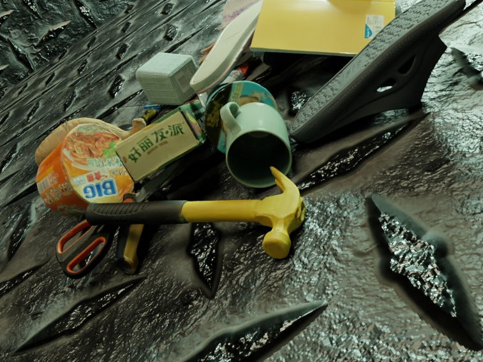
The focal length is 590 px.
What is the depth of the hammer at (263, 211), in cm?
72.9
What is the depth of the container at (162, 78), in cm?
123.5
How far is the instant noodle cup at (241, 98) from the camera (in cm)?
89.5
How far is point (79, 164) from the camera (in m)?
0.96
